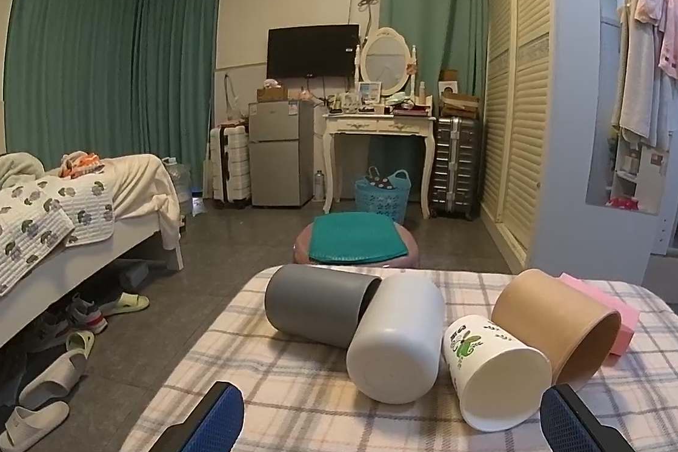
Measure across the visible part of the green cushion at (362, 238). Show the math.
Actual size: about 18.4 cm
Opposite edges: (311, 238), (400, 238)
Size in the image = 400 - 311 = 89 px
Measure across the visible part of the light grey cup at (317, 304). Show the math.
Actual size: about 6.7 cm
Opposite edges: (309, 339), (327, 268)
Size in the image = sqrt((327 - 309)^2 + (339 - 268)^2) = 73 px
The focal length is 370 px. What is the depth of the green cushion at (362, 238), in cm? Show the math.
Depth = focal length * actual size / size in the image = 370 * 18.4 / 89 = 76.5 cm
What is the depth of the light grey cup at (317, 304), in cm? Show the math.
Depth = focal length * actual size / size in the image = 370 * 6.7 / 73 = 34.0 cm
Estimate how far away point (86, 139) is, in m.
2.155
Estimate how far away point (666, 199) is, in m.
1.298
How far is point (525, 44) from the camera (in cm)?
156.8
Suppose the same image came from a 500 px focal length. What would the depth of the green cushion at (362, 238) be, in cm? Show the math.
Depth = focal length * actual size / size in the image = 500 * 18.4 / 89 = 103.4 cm
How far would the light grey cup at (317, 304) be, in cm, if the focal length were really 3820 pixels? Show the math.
Depth = focal length * actual size / size in the image = 3820 * 6.7 / 73 = 350.6 cm
